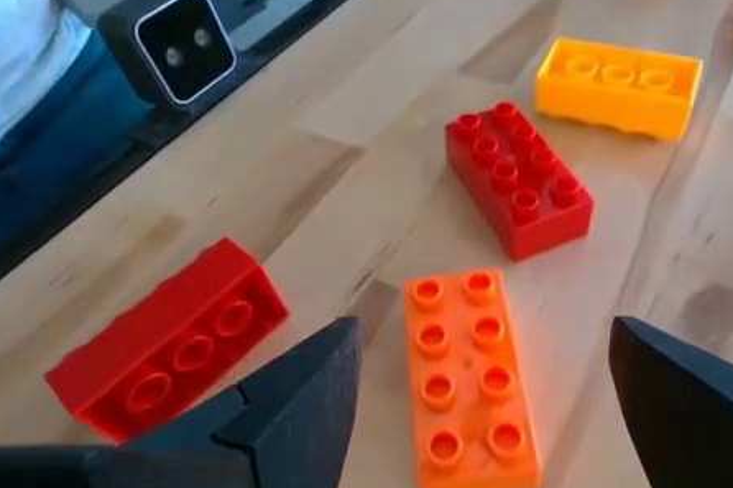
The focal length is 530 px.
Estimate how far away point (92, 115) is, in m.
0.292
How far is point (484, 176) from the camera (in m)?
0.201
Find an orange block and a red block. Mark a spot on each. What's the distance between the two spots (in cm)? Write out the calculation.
Orange block: pixel (475, 442), depth ≈ 14.0 cm
Red block: pixel (132, 378), depth ≈ 15.1 cm
Offset across the image ≈ 9.8 cm
Depth offset = 15.1 - 14.0 = 1.1 cm
Distance = √(offset across the image² + depth offset²) = √(9.8² + 1.1²) = 9.9 cm
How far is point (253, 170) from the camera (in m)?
0.240
